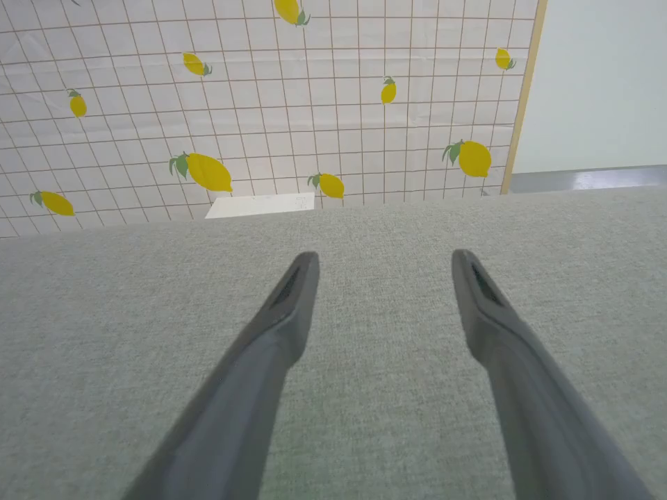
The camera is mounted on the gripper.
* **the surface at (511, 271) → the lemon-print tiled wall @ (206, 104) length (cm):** 68
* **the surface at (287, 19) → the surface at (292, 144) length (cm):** 23
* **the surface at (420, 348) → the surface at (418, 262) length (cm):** 7
